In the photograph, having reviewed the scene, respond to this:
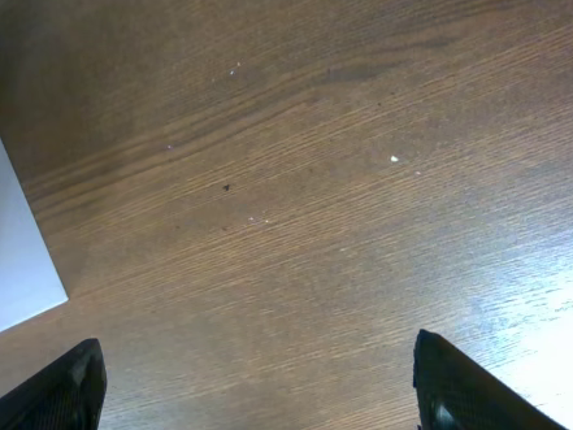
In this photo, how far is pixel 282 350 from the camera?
1.058 ft

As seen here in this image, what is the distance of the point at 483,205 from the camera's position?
30.4 cm

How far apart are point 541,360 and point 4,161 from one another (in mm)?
430

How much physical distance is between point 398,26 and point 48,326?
14.18 inches

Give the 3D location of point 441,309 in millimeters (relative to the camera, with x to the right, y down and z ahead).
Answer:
(108, 67, 311)

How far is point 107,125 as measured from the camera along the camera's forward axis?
0.32 metres

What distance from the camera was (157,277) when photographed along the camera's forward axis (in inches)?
12.86

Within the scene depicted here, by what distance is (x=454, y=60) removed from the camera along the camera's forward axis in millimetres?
298

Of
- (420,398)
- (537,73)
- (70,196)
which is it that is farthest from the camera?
(70,196)

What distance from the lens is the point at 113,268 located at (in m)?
0.33

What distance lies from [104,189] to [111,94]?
75 mm

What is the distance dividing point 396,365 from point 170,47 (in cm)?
29.1

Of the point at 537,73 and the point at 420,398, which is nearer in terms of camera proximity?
the point at 420,398

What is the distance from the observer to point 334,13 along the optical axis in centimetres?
30.2

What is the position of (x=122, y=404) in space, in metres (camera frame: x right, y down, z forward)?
(-0.135, 0.157, 0.337)

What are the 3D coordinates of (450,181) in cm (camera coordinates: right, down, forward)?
(11.2, -2.4, 30.4)

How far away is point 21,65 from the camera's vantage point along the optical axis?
32.3 centimetres

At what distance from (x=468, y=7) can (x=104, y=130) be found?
0.28 metres

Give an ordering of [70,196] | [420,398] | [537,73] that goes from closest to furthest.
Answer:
1. [420,398]
2. [537,73]
3. [70,196]

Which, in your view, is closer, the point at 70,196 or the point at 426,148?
the point at 426,148

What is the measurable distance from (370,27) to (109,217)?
0.796 feet

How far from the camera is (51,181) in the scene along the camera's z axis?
1.077ft

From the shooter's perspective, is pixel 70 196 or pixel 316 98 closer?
pixel 316 98
